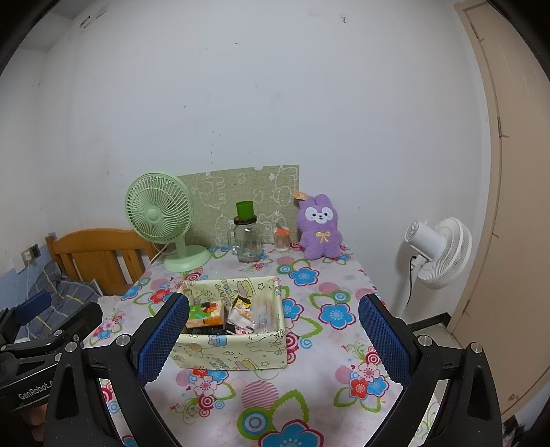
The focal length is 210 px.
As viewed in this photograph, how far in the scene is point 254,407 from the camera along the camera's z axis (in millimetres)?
239

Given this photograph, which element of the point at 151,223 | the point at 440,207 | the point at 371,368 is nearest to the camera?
the point at 371,368

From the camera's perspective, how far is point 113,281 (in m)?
0.84

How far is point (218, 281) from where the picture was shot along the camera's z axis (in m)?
0.41

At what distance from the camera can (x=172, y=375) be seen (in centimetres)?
28.7

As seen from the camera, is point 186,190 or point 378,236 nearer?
point 186,190

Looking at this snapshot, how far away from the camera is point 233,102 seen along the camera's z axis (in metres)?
0.61

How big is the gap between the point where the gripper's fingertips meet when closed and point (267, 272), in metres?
0.49

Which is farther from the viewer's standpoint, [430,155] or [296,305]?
[430,155]

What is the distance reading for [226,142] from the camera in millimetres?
665

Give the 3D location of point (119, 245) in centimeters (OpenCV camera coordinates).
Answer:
(-68.6, 4.3, 76.2)

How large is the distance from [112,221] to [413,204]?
51.80 inches

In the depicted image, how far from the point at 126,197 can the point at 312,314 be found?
0.58 meters

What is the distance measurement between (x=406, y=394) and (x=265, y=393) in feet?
0.99

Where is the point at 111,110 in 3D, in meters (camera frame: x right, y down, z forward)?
(-0.678, -0.522, 0.570)

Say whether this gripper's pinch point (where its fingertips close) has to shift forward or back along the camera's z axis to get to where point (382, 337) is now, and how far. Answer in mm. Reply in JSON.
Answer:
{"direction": "back", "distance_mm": 49}

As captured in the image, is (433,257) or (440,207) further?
(440,207)

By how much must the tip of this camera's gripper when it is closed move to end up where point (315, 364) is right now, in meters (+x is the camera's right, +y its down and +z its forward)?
(0.071, 0.185, 0.181)

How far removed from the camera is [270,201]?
2.451 ft

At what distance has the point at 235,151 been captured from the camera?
67.7 cm

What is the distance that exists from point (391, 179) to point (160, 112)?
0.91 metres

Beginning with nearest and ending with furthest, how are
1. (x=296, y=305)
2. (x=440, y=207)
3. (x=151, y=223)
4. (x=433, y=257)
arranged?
1. (x=296, y=305)
2. (x=151, y=223)
3. (x=433, y=257)
4. (x=440, y=207)

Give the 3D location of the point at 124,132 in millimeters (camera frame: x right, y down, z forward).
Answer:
(-594, -411, 619)

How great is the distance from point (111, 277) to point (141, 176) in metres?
0.69

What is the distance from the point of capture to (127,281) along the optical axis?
866 millimetres

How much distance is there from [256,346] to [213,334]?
0.290 ft

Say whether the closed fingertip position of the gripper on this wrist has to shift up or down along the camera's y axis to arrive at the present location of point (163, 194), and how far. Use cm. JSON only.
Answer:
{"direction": "up", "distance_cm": 14.5}
